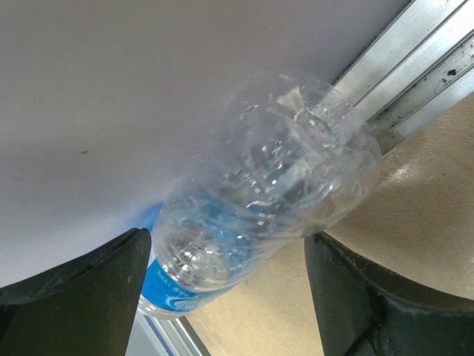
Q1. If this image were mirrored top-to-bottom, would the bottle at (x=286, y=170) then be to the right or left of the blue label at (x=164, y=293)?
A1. Right

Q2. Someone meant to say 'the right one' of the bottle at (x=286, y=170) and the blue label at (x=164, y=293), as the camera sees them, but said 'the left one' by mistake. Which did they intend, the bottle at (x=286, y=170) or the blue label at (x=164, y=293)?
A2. The bottle

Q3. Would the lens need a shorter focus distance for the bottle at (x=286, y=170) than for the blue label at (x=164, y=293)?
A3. Yes

